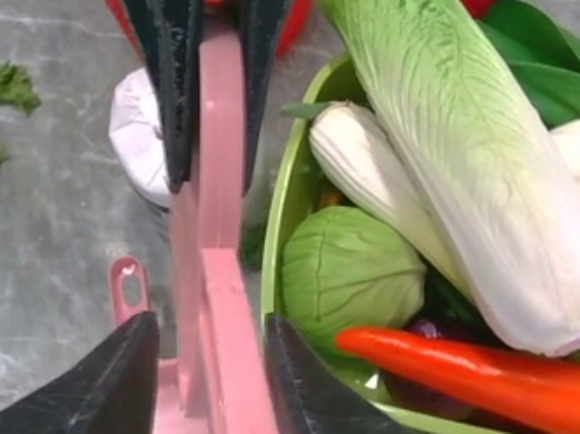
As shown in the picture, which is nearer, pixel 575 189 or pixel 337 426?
pixel 337 426

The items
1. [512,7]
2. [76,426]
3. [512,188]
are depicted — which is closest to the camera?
[76,426]

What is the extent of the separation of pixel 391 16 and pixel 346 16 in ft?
0.120

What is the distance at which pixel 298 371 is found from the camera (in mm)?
106

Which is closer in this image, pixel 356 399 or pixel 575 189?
pixel 356 399

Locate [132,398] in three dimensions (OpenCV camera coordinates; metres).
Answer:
(-0.025, 0.029, 0.106)

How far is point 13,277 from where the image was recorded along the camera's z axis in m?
0.538

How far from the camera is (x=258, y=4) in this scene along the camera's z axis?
0.537ft

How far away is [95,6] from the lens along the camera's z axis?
0.667 m

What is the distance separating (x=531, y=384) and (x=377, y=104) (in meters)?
0.188

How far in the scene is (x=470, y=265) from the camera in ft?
1.239

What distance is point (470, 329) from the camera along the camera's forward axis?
44.4cm

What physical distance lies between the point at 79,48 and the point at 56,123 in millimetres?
85

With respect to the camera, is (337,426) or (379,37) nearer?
(337,426)

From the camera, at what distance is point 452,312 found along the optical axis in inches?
18.59

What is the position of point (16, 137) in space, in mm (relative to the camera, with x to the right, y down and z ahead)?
(-245, -72, 602)

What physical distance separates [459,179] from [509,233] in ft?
0.133

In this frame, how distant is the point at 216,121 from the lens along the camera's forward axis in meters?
0.157

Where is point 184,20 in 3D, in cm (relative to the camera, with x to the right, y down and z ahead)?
(-2.5, -4.6, 16.1)

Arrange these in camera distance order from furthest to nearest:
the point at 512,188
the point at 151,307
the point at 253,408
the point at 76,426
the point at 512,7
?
the point at 151,307
the point at 512,7
the point at 512,188
the point at 253,408
the point at 76,426

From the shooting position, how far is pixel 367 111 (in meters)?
0.498

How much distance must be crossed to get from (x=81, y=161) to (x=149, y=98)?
149 mm

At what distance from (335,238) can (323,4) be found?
172 millimetres
